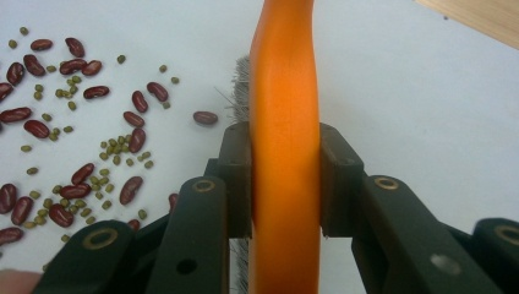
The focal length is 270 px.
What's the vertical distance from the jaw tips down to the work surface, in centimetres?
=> 6.1
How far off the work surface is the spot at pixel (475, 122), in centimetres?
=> 0.0
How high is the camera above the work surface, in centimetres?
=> 16.9
